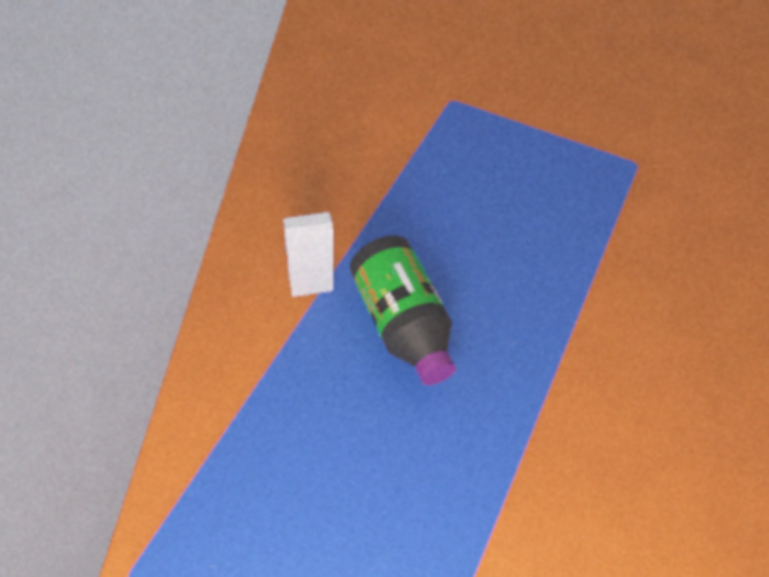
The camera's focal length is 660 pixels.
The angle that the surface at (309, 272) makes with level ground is 90 deg.
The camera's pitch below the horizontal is 54 deg.
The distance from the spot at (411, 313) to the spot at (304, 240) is 4 in.
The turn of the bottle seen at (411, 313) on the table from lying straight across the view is 68 deg.
